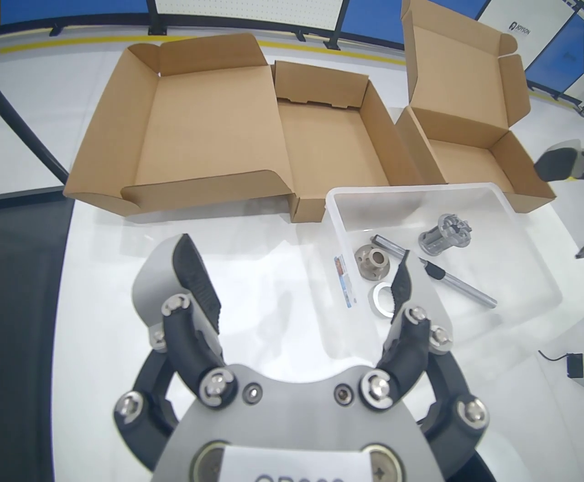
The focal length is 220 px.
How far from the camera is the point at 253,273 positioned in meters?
0.30

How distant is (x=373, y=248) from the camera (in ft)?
1.10

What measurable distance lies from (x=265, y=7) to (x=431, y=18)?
1.76 meters

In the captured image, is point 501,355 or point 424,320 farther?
point 501,355

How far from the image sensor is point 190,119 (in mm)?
334

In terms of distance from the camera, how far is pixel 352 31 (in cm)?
186.8

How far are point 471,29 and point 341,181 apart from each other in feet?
1.69

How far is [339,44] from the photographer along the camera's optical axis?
1847 mm

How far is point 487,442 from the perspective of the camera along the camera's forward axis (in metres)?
0.26

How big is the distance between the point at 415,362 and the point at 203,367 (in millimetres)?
69

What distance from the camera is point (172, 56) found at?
0.36 metres

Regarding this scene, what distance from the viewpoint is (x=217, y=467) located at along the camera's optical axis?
49 millimetres

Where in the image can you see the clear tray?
(410, 188)

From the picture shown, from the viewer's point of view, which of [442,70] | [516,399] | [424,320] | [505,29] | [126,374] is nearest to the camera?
[424,320]

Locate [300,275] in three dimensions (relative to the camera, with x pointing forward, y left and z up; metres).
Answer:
(0.307, -0.012, -0.048)

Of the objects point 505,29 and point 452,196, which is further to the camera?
point 505,29

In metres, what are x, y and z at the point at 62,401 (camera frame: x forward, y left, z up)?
(0.204, 0.242, -0.169)

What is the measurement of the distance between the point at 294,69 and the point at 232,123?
20.0 cm
